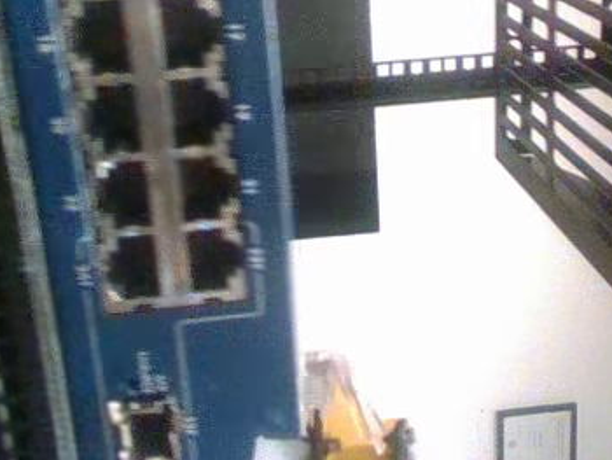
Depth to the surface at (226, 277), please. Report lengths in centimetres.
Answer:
20.2 cm
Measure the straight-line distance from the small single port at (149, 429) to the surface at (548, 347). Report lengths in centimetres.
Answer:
360.7 cm
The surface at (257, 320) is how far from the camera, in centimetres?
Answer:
20.6 cm
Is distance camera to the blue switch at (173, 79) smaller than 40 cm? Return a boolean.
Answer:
True
